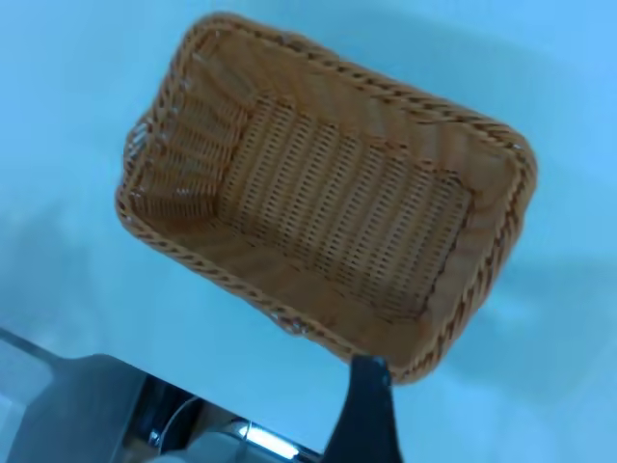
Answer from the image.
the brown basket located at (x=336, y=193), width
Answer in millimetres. I'd estimate 203 mm.
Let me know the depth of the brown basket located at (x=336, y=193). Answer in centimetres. Roughly 56.7 cm from the viewpoint.
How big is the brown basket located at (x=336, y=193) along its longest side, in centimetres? Best guess, 31.5 cm.
